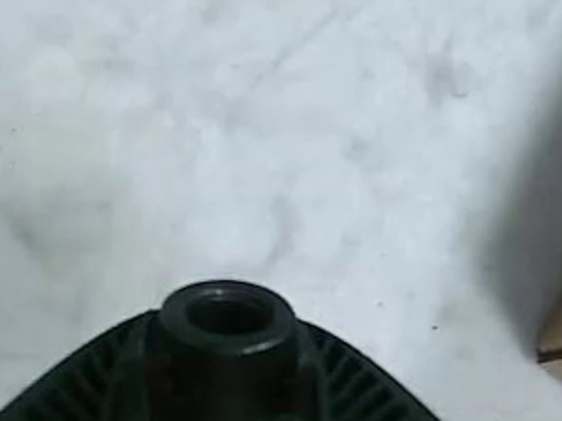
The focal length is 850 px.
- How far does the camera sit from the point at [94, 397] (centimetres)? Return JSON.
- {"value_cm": 11.2}
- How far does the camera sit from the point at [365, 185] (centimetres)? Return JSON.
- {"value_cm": 20.2}
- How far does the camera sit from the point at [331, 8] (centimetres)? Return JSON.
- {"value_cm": 21.5}
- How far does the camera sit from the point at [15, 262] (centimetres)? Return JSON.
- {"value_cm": 18.1}
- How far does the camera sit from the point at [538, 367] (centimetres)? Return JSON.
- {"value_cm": 19.6}
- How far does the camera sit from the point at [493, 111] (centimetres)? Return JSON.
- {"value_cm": 21.4}
